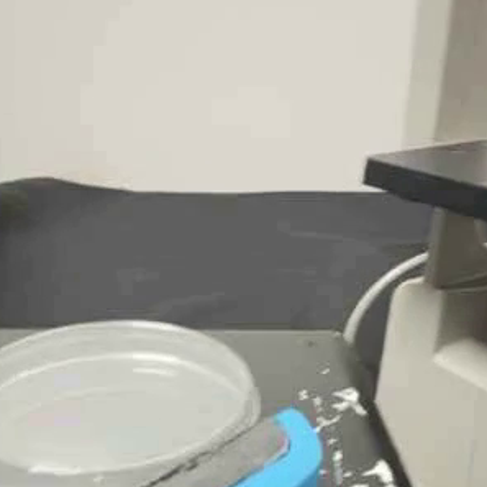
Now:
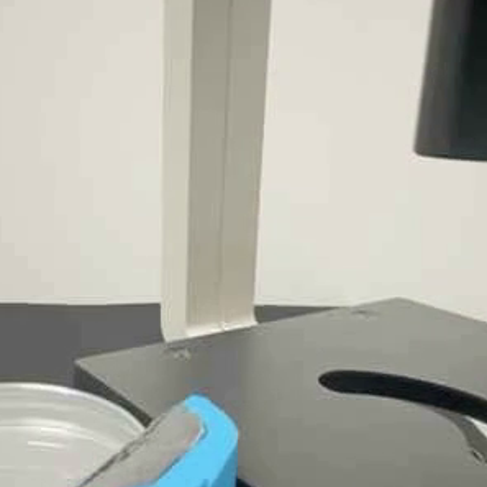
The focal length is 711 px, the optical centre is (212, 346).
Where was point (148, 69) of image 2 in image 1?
out of view
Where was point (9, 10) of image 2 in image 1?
out of view
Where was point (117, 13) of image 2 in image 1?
out of view
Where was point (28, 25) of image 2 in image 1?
out of view
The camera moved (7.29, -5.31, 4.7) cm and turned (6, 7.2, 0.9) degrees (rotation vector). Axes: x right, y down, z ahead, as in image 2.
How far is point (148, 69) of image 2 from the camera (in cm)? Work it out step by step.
In image 1: out of view, so can't triangulate
Estimated depth: about 86.1 cm
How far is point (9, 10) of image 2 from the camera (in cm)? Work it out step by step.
In image 1: out of view, so can't triangulate
Estimated depth: about 84.8 cm
